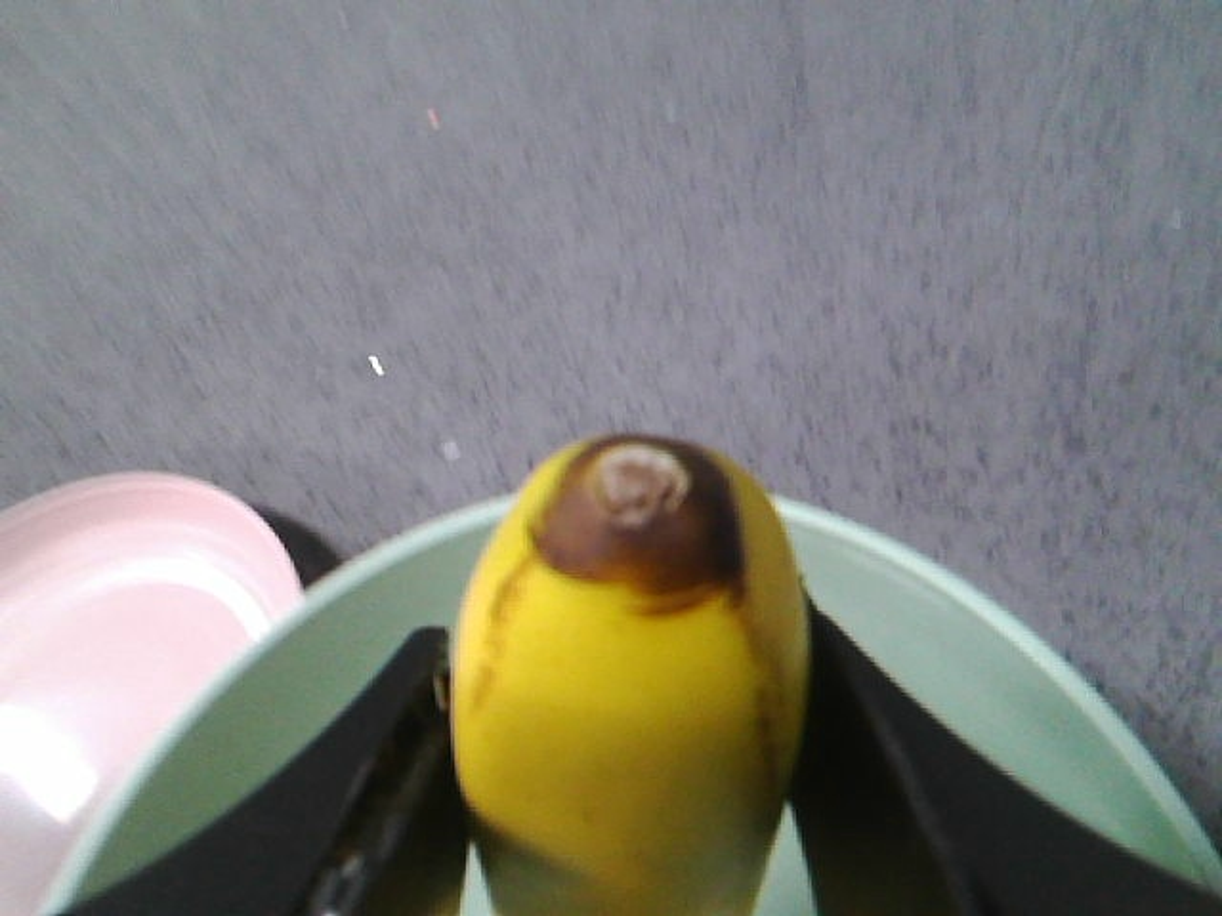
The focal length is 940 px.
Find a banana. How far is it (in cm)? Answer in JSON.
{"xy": [634, 649], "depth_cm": 7.7}
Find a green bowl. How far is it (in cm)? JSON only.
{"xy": [978, 668], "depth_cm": 16.5}
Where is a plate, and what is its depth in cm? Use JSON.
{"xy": [142, 581], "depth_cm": 33.9}
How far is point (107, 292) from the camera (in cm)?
45.8
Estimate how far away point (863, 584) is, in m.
0.175
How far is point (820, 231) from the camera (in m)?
0.362
